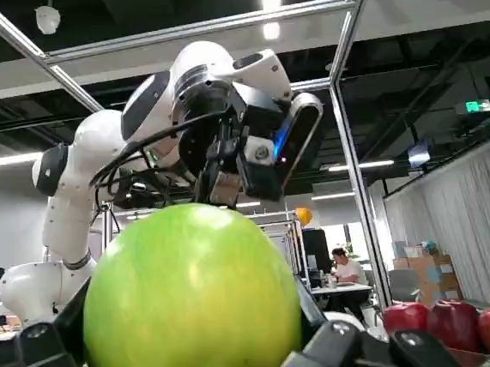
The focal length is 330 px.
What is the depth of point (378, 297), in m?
1.269
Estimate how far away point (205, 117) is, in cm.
31.4
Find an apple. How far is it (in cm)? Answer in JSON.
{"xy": [405, 315], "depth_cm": 53.1}
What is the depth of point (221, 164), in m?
0.294
